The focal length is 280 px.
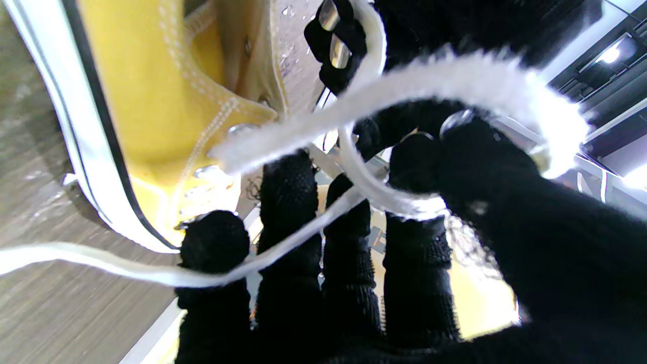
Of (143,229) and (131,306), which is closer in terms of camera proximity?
(143,229)

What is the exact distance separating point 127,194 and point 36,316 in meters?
0.118

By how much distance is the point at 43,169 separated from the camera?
111mm

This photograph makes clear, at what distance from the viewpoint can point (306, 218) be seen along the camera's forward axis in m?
0.108

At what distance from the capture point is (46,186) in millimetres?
117

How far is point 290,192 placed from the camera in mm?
104

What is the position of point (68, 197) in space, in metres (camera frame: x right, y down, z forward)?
(-0.122, 0.005, 0.132)

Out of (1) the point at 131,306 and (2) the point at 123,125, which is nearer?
(2) the point at 123,125

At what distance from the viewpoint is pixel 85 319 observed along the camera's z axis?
21.5cm

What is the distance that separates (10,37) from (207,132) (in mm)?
59

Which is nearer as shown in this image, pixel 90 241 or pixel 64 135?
pixel 64 135

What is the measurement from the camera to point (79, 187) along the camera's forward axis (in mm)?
134

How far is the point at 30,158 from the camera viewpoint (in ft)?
0.341

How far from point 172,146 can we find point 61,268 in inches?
4.85

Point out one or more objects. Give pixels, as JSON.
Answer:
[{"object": "lace strand", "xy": [282, 253]}]

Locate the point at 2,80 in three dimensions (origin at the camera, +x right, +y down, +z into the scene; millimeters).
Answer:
(-98, -33, 82)

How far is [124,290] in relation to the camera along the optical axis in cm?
25.1

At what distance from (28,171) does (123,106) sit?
0.189ft
